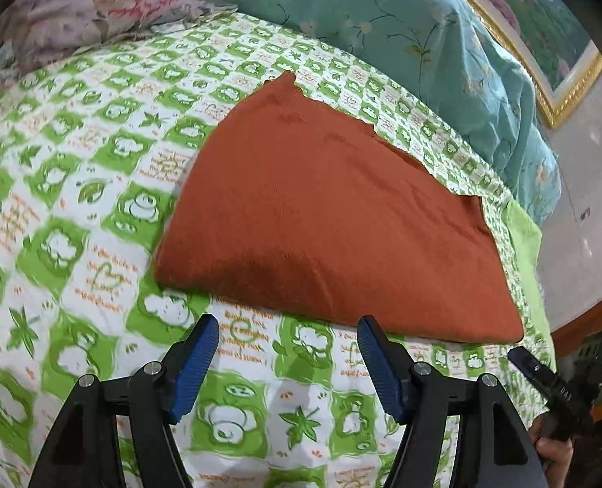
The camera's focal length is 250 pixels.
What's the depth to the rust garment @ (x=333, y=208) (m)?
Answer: 0.189
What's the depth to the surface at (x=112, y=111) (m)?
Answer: 0.151
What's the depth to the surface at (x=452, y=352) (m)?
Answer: 0.212
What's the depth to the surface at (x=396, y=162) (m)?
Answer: 0.322
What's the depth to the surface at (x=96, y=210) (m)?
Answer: 0.112
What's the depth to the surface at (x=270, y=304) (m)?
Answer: 0.143
